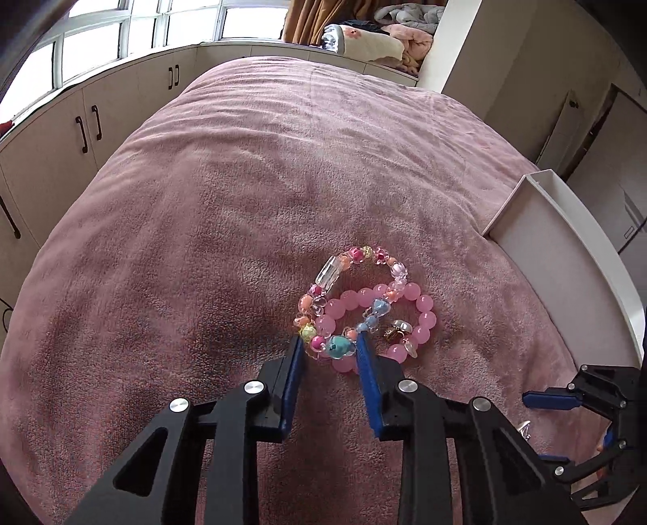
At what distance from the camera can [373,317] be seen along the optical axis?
0.142 m

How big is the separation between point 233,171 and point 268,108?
164mm

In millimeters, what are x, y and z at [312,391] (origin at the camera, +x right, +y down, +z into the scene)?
(-7, 55, 111)

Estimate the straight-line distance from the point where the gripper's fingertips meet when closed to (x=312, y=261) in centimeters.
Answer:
5.1

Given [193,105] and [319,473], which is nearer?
[319,473]

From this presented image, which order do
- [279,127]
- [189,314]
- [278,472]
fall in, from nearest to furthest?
[278,472] → [189,314] → [279,127]

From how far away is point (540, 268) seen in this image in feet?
0.664

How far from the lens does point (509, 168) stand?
370 mm

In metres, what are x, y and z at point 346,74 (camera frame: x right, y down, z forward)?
(0.055, -0.546, 0.494)

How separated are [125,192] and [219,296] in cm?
12.8

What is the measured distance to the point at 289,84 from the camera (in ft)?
1.132

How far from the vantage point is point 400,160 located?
26.1 centimetres

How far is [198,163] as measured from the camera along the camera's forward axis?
0.554ft

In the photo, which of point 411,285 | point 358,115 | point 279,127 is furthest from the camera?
point 358,115

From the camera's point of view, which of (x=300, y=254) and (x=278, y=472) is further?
(x=300, y=254)

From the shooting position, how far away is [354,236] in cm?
17.1

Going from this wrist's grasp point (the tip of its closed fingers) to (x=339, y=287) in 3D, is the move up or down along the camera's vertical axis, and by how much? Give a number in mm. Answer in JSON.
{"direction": "up", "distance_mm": 29}

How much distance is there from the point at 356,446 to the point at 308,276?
97 mm

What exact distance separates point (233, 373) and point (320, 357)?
0.044m

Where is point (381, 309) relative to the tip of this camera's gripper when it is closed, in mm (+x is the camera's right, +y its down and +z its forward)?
(33, -16, 14)

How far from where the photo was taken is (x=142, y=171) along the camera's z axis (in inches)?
6.20

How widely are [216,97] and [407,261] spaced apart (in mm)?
344

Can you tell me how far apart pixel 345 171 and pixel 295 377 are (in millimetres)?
184

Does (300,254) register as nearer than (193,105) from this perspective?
Yes

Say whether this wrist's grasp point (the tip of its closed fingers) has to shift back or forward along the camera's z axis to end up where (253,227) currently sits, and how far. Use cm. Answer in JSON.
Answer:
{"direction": "forward", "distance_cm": 2.0}

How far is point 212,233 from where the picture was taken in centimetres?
13.8

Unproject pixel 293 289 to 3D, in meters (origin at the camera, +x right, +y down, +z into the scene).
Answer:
(-0.018, 0.006, 0.137)
